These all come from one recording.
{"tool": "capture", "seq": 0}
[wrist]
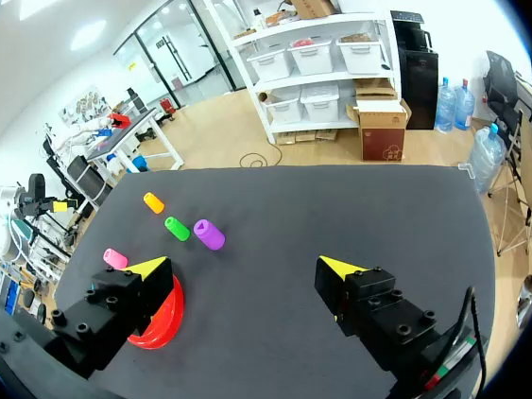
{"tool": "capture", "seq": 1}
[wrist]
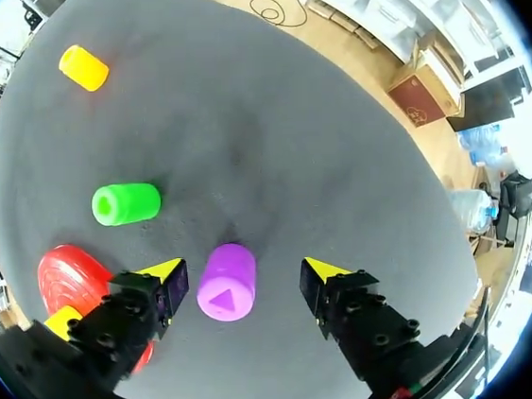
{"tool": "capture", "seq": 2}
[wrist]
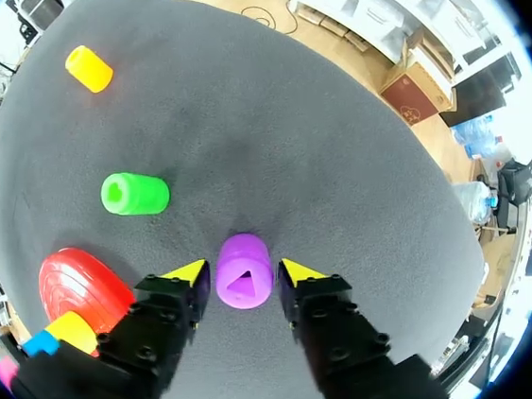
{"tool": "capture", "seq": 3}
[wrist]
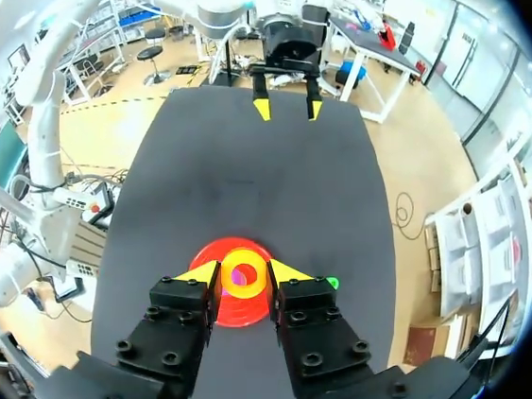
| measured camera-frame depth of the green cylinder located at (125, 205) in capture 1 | 9.9 centimetres |
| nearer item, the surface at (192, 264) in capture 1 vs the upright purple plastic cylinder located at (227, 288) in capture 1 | the upright purple plastic cylinder located at (227, 288) in capture 1 |
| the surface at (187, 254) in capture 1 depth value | 14.5 centimetres |
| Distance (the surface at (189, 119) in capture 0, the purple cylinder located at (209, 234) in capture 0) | 345.5 centimetres |
